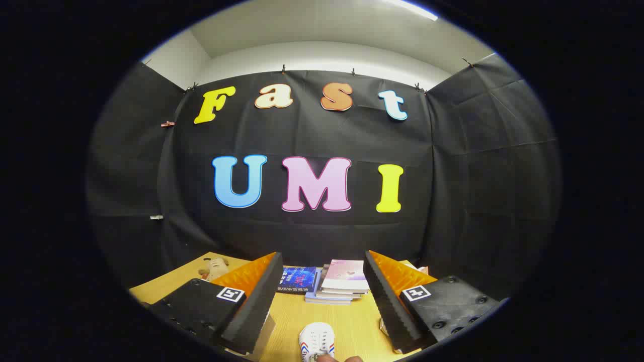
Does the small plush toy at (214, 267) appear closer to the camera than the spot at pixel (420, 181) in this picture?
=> Yes.
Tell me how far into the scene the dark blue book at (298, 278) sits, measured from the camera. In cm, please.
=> Maybe 52.7 centimeters.
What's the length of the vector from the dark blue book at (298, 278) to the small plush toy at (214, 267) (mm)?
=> They're about 380 millimeters apart.
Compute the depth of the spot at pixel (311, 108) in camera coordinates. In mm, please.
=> Roughly 831 millimeters.
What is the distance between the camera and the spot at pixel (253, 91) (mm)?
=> The depth is 794 millimeters.
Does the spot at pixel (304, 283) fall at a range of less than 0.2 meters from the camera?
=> No.
